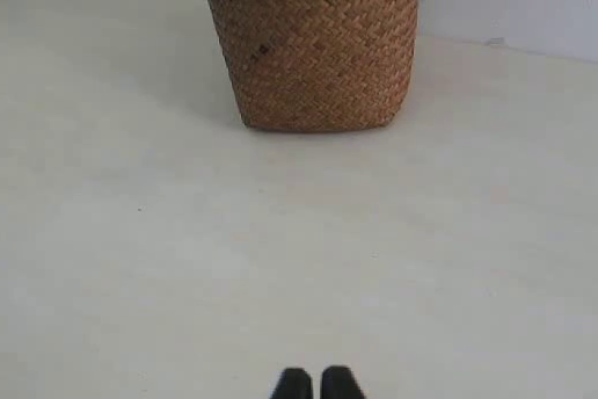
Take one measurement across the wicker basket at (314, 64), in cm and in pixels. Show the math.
True size ≈ 18.1 cm
Opposite edges: (227, 66), (410, 66)
Apparent size = 410 − 227 = 183 px
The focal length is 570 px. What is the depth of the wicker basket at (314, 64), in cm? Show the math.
Depth = focal length × true size / apparent size = 570 × 18.1 / 183 = 56.4 cm
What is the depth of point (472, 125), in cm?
59.0
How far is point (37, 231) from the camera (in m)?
0.541
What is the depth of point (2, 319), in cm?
47.3
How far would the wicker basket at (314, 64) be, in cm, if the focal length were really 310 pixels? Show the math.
Depth = focal length × true size / apparent size = 310 × 18.1 / 183 = 30.7 cm
